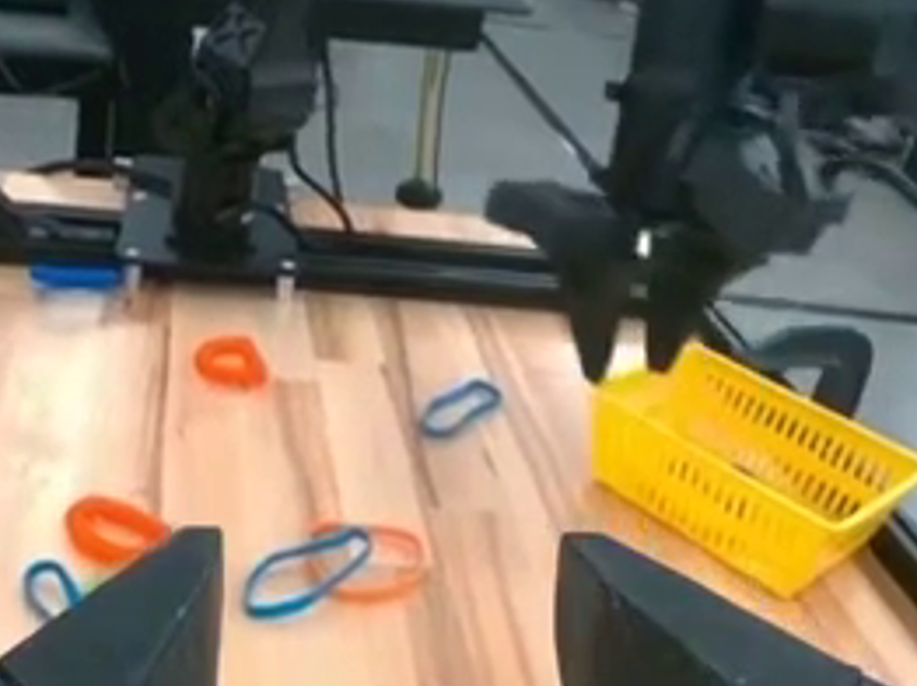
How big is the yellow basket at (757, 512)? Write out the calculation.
Actual span: about 14.7 cm
Edges: (595, 395), (866, 534)
Span in pixels = sqrt((866 - 595)^2 + (534 - 395)^2) = 305 px
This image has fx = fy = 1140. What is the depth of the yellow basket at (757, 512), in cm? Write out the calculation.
Depth = focal length * actual span / span in pixels = 1140 * 14.7 / 305 = 54.9 cm
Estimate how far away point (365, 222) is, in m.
0.926
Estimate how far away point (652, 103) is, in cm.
51.8
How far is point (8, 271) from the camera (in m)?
0.776
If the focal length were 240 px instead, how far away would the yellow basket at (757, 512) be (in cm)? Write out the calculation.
Depth = focal length * actual span / span in pixels = 240 * 14.7 / 305 = 11.6 cm
